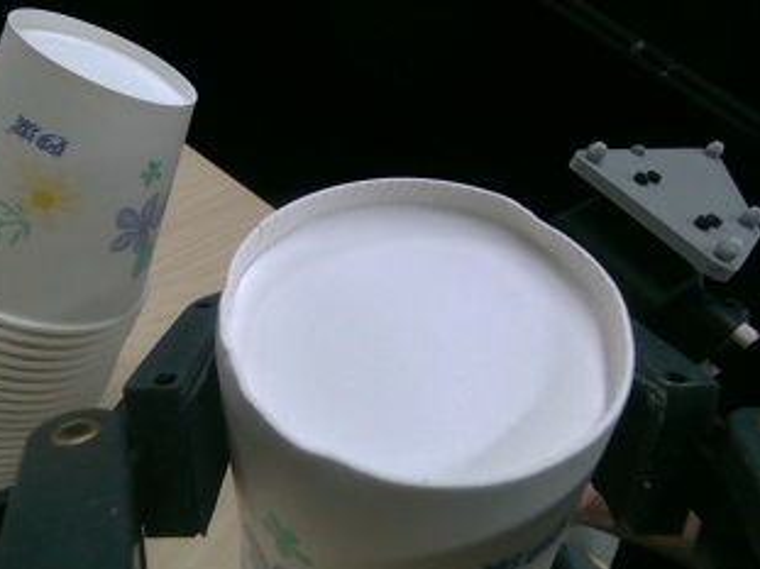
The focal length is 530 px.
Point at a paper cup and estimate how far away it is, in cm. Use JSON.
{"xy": [47, 228], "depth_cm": 15.3}
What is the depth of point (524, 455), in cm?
6.1
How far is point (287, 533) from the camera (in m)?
0.07
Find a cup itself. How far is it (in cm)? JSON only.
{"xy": [426, 355], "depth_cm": 7.1}
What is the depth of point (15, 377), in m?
0.18
